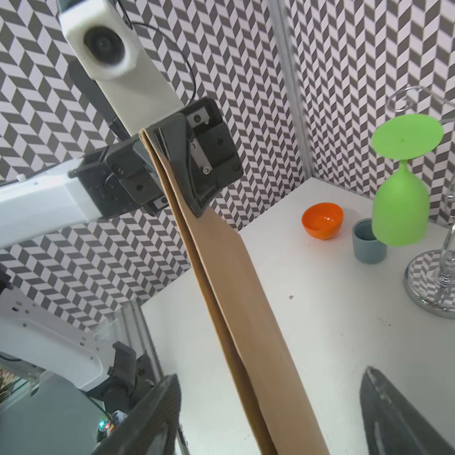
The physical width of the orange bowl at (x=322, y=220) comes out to 10.8 centimetres.
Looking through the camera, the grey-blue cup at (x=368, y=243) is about 55.2 centimetres away.
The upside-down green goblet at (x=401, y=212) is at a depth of 37.1 centimetres.
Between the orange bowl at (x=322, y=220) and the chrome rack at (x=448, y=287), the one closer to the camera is the chrome rack.
